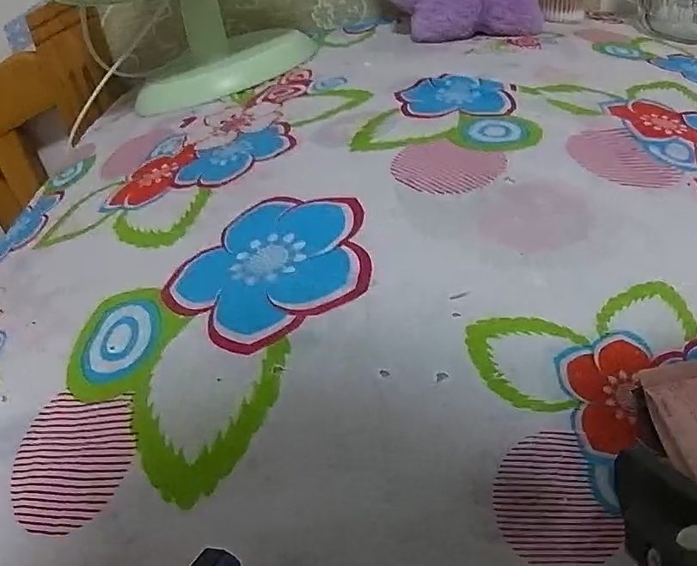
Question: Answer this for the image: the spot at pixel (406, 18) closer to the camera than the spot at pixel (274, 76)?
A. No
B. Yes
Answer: A

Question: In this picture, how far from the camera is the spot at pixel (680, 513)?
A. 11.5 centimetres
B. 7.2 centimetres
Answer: B

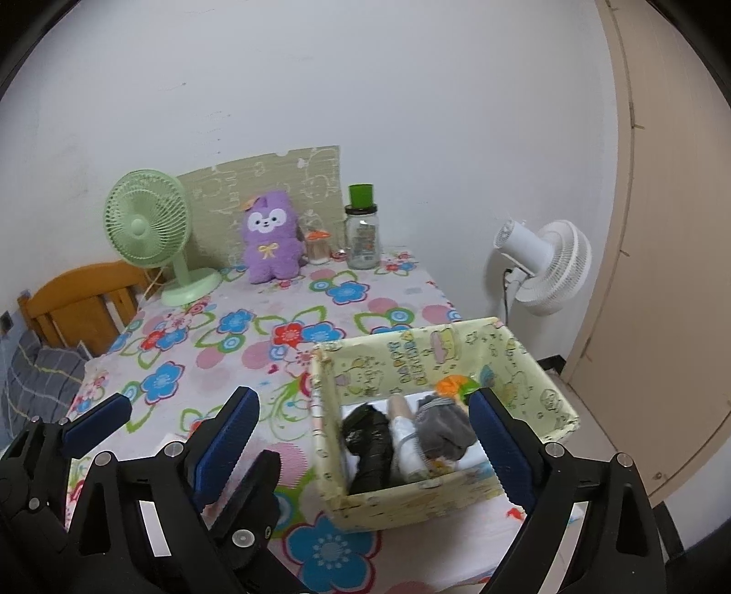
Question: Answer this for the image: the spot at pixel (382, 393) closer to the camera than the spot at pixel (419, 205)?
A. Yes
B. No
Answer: A

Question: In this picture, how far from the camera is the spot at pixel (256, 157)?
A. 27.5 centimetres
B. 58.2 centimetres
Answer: B

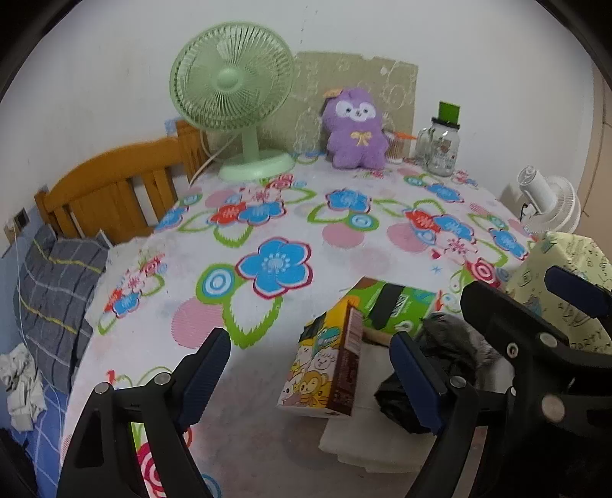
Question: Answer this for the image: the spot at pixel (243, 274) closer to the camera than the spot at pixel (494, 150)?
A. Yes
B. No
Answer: A

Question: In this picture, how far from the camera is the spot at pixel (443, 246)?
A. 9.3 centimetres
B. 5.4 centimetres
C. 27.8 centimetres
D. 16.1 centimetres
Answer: C

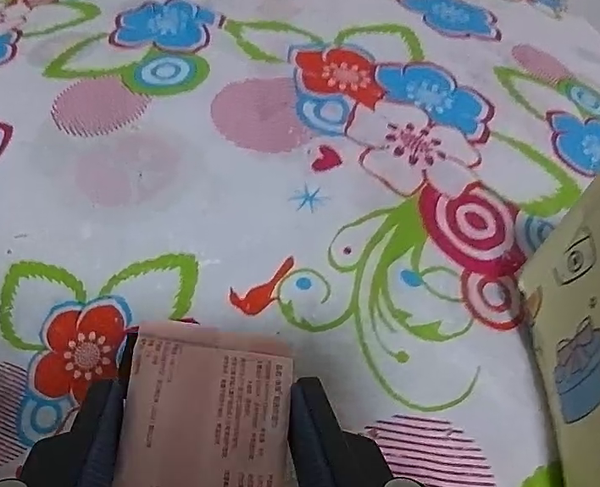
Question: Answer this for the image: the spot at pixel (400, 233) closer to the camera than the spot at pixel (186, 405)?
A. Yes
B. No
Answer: B

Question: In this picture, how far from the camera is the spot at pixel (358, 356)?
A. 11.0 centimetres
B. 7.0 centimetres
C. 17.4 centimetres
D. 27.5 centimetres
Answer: C

